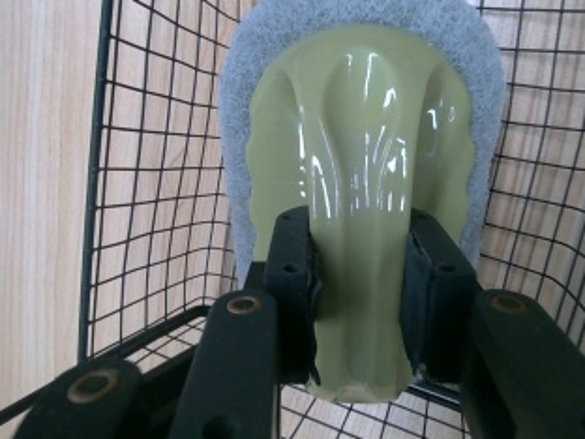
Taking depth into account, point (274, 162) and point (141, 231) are 147 millimetres apart.
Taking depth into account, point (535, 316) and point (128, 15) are 228 millimetres apart.
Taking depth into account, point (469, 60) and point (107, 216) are 205 millimetres apart.
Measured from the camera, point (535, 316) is 66 millimetres away.
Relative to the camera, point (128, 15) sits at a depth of 212 millimetres.
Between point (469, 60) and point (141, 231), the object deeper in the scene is point (141, 231).
